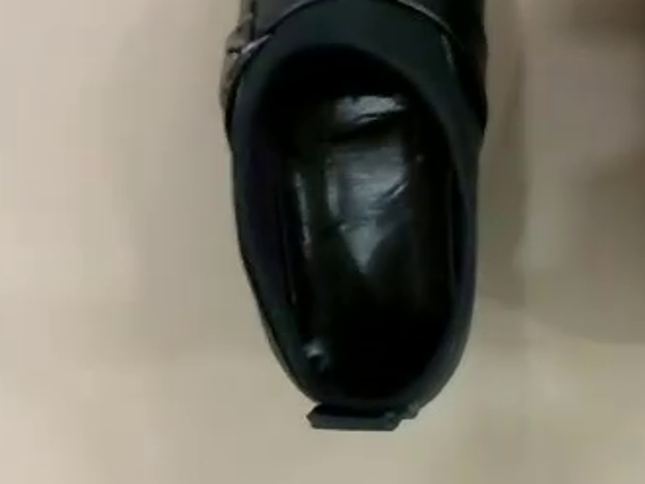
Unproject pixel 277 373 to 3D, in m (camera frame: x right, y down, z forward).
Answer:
(-0.020, 0.056, 0.301)

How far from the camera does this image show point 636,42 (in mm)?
243

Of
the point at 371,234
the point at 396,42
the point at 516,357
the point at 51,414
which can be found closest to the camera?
the point at 396,42

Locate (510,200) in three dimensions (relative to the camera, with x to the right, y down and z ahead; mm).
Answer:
(72, -17, 266)

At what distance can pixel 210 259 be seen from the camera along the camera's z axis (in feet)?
0.97

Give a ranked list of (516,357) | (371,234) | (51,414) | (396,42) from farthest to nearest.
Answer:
(51,414) > (516,357) > (371,234) > (396,42)

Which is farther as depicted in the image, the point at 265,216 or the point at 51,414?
the point at 51,414

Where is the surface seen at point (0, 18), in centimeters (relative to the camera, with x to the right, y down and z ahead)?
(-14.7, -10.4, 29.2)

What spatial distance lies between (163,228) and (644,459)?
0.23 metres

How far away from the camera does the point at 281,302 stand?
210mm

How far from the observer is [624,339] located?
26.7cm

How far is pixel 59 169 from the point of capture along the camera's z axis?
301 mm

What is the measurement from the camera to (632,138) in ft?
0.82

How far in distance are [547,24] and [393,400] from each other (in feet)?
0.50

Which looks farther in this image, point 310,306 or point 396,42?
point 310,306

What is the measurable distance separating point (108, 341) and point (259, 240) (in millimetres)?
139

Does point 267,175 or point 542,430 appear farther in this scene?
point 542,430

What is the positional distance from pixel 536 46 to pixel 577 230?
0.07 m

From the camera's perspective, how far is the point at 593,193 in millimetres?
259

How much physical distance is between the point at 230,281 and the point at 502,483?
0.15 metres

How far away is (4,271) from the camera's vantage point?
31.8 centimetres

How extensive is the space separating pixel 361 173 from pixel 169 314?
0.12 metres

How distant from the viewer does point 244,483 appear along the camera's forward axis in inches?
12.44
